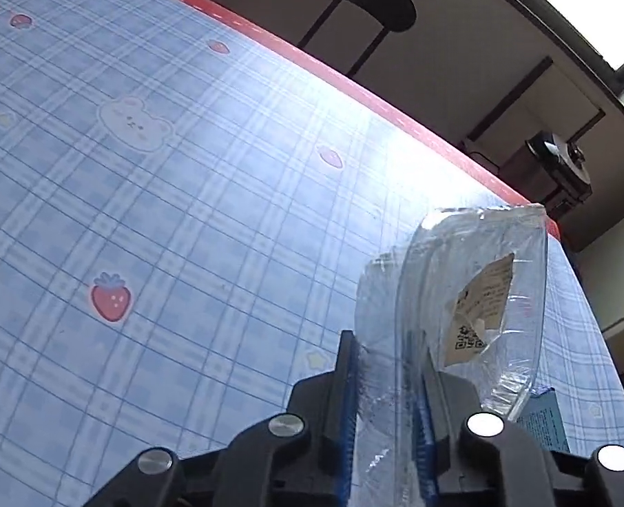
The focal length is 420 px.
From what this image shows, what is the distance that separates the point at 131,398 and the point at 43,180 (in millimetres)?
153

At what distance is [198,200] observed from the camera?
0.299 metres

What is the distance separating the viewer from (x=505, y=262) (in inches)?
5.54

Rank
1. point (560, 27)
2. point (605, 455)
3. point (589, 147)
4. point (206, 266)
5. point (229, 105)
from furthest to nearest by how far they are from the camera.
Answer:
1. point (589, 147)
2. point (560, 27)
3. point (229, 105)
4. point (206, 266)
5. point (605, 455)

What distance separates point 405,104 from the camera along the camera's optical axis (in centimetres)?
138.0

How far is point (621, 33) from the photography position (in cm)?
114.9

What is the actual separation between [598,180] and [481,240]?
5.916 feet

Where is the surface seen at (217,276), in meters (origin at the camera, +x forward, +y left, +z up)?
(0.271, 0.062, -0.015)

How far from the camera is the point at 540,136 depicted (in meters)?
1.147

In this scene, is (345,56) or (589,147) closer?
(345,56)

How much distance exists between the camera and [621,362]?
1512 millimetres

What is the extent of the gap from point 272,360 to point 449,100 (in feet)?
4.373

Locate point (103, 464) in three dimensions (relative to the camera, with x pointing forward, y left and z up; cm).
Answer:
(17.4, 10.8, -10.3)

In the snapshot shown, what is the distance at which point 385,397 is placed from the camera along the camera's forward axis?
0.103 metres

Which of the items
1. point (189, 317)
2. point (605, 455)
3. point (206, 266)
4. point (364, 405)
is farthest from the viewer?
point (206, 266)

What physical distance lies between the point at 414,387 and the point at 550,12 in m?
1.556

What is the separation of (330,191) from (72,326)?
0.247 metres

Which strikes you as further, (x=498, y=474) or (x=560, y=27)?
(x=560, y=27)

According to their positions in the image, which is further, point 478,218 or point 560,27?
point 560,27

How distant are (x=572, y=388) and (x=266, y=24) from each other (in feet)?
4.089

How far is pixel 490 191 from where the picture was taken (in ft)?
1.776

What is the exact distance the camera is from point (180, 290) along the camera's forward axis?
253 millimetres

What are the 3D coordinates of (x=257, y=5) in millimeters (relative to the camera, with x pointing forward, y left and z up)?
(1128, 193, 743)
